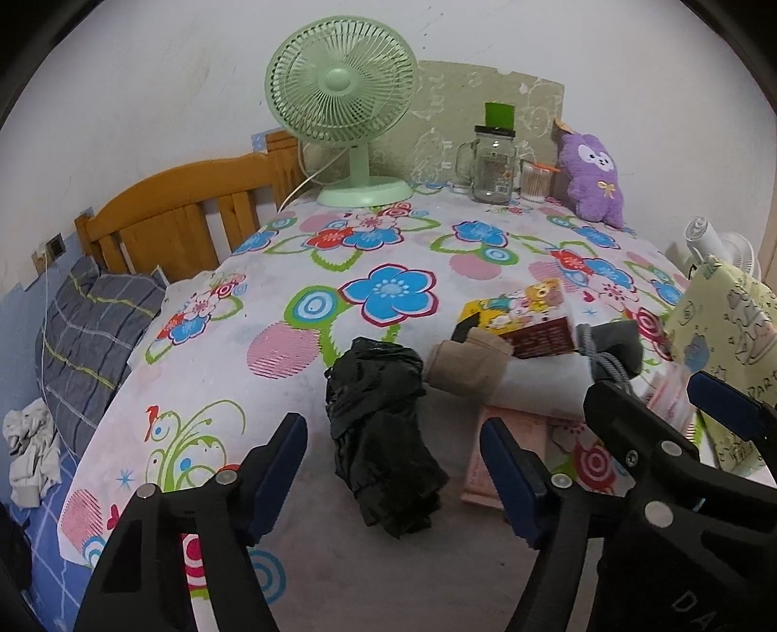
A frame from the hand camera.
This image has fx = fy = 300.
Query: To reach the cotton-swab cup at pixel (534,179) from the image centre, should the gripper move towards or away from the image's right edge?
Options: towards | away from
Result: towards
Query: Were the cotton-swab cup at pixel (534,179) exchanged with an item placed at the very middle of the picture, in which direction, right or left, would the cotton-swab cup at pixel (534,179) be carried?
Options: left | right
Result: left
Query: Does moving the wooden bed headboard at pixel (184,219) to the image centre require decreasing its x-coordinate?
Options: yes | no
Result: no
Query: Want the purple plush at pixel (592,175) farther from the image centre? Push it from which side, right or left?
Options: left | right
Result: left
